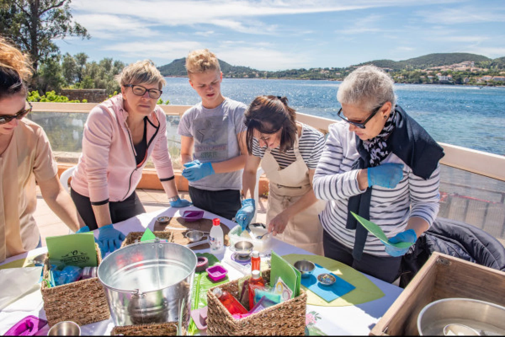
In this photo, of the wicker basket at (75, 299) and the blue placemat at (326, 289), the one closer to the camera is the wicker basket.
In the depth comparison of the black and white patterned scarf at (380, 142) and the green paper card at (379, 232), the closer one is the green paper card.
Relative to the camera, the spot at pixel (192, 67) sits at a depth of 2.15 meters.
